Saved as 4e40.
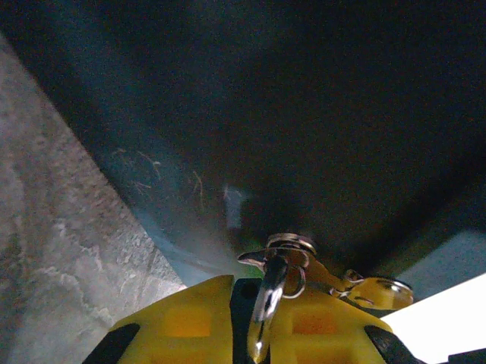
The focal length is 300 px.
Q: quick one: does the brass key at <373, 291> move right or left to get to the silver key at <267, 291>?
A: Left
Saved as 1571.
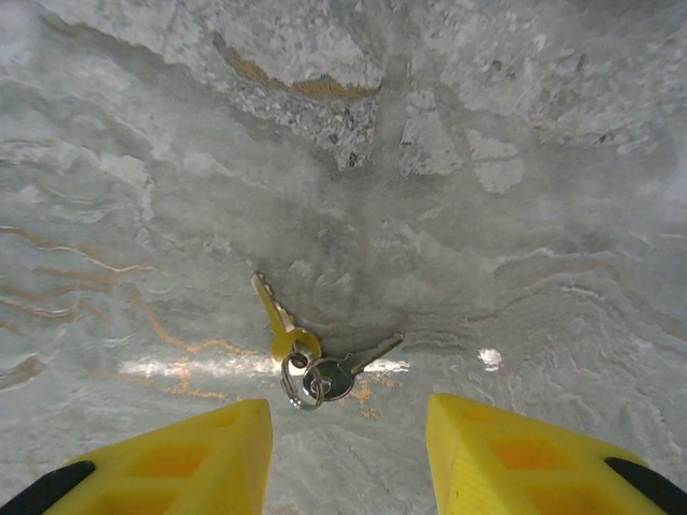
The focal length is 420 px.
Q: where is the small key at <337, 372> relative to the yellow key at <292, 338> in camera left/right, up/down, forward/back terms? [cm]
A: 1.2 cm to the right, 1.0 cm down, 0.1 cm forward
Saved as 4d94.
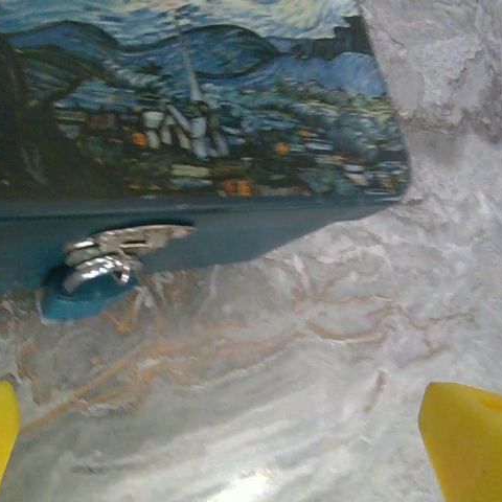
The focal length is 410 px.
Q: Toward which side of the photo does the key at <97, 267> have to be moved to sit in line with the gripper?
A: Right
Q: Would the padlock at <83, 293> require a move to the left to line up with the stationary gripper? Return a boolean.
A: False
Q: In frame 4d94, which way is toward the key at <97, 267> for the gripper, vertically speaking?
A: Up
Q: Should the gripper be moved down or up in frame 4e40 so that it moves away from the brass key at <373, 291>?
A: Down
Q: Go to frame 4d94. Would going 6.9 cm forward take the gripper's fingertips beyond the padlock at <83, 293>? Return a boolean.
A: True
